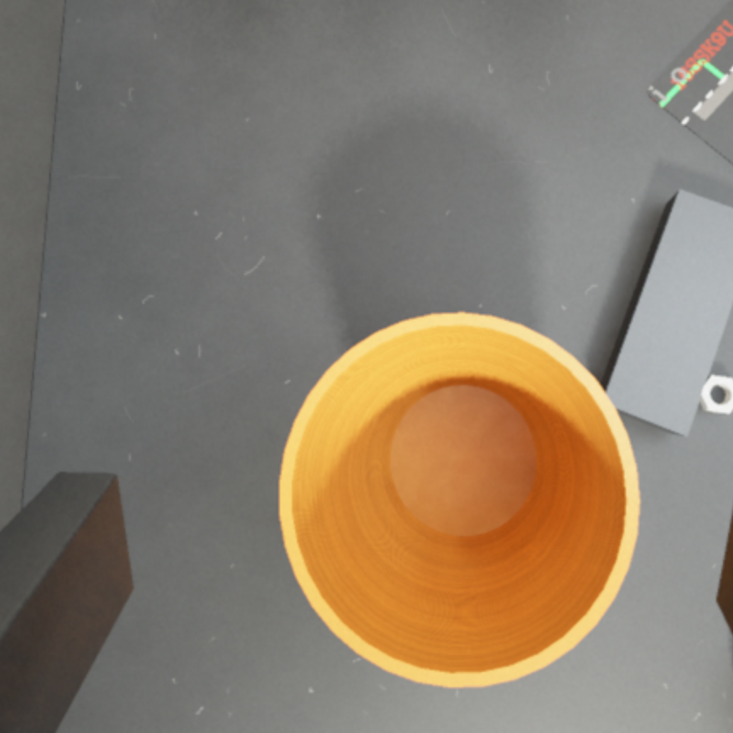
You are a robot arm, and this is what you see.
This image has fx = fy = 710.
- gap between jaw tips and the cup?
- 17.4 cm.
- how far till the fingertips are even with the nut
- The nut: 15.8 cm.
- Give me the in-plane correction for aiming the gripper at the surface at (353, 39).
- It needs 3.5 cm to the left and 6.5 cm up.
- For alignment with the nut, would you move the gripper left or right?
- Easy: right.
